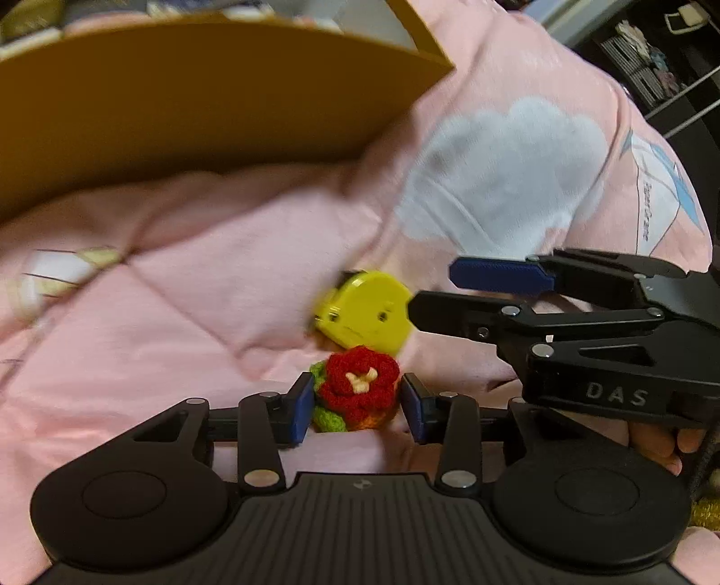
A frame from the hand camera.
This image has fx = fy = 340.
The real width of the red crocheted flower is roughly 2.9 centimetres.
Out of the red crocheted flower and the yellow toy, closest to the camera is the red crocheted flower.
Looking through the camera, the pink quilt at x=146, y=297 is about 13.6 centimetres away.
